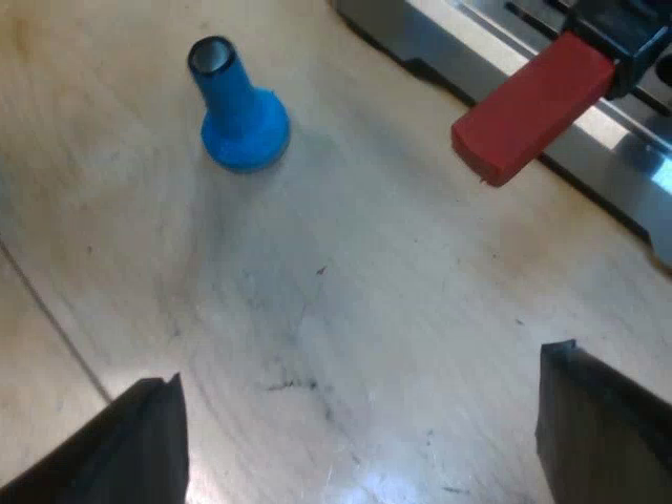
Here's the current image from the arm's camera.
From the viewpoint of this photo, the blue tamper at pixel (x=243, y=110) is 34 cm away.
Depth-wise, of the point at (x=15, y=489) and the point at (x=294, y=338), the nearer is the point at (x=15, y=489).
The estimated distance from the wooden table at pixel (x=347, y=473) to the blue tamper at pixel (x=243, y=110) is 19 cm.
From where the picture was taken, the wooden table at pixel (x=347, y=473) is about 30 cm away.
Out of the point at (x=578, y=478) and the point at (x=277, y=305), the one further from the camera is the point at (x=277, y=305).
The camera is separated from the point at (x=414, y=93) by 38 cm.
